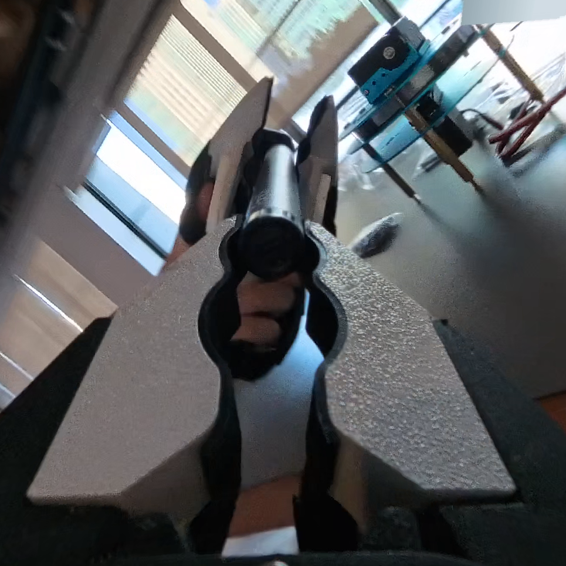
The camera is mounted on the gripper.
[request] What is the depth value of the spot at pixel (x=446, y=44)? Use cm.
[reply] Around 24.7 cm.
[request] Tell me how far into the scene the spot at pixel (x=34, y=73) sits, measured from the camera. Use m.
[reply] 3.455 m, roughly.
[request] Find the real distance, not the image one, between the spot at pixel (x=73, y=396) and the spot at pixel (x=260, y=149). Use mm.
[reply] Roughly 182 mm in a straight line.
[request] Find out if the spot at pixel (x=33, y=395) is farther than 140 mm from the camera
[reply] Nope
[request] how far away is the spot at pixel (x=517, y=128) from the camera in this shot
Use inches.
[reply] I'd say 10.5 in.
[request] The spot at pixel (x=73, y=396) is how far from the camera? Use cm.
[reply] The depth is 7.8 cm.
